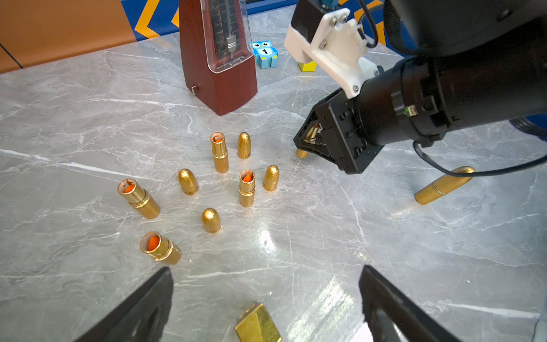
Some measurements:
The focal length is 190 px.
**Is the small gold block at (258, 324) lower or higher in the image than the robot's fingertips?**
lower

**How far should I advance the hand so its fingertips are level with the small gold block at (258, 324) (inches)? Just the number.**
0.2

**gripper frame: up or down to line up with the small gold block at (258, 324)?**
down

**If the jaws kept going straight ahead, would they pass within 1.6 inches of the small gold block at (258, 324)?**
no

